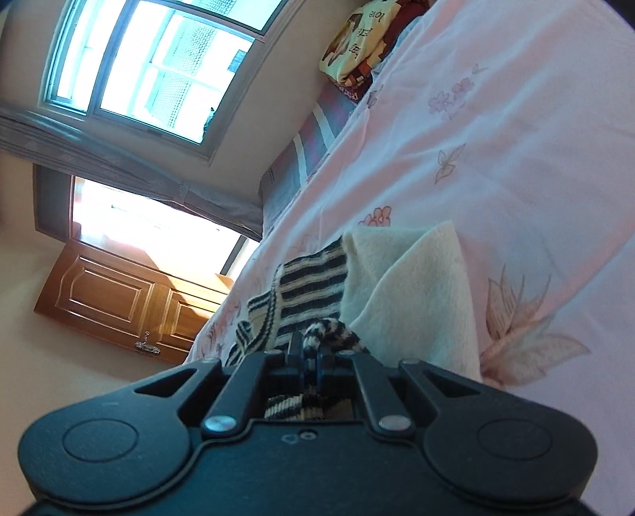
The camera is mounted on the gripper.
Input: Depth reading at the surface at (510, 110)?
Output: about 5.0 inches
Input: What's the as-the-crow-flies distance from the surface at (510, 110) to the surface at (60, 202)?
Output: about 110.1 inches
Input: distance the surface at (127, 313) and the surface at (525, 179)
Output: about 100.8 inches
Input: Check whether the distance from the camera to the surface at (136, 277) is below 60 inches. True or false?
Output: false
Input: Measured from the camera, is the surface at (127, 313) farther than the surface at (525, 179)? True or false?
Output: true
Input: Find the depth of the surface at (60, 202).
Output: about 69.4 inches
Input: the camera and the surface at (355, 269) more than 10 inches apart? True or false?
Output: false
